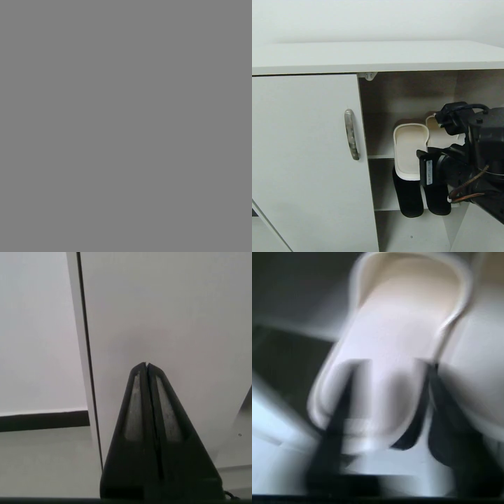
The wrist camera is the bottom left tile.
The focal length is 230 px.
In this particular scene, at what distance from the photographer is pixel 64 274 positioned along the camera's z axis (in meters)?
0.448

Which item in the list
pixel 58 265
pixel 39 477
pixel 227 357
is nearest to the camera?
pixel 227 357

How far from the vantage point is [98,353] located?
25.4 centimetres

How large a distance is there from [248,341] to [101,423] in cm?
21.9

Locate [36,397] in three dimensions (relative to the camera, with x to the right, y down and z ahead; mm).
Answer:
(-250, 56, 644)

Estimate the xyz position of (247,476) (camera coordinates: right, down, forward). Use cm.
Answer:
(32.4, 26.2, 60.2)

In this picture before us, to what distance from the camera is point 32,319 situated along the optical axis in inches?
19.71

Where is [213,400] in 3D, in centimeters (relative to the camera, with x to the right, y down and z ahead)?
(12.8, 3.3, 33.6)

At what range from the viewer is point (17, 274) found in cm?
44.2

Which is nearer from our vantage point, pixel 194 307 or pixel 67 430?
pixel 194 307

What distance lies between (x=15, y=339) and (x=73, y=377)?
16.7 cm

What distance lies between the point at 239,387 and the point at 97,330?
0.719 ft

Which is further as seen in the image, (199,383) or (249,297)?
(199,383)

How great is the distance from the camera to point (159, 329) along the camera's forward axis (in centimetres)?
24.7

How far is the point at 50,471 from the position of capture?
2.034 feet

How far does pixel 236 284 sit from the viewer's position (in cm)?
22.6

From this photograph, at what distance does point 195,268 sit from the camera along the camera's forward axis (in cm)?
21.1

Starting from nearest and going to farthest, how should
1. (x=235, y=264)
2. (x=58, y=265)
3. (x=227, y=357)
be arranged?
(x=235, y=264)
(x=227, y=357)
(x=58, y=265)

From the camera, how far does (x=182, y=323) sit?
0.806 ft

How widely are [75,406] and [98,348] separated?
45.9 centimetres

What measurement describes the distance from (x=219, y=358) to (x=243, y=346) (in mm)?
31

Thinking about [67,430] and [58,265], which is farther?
[67,430]

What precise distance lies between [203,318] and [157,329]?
0.165 feet
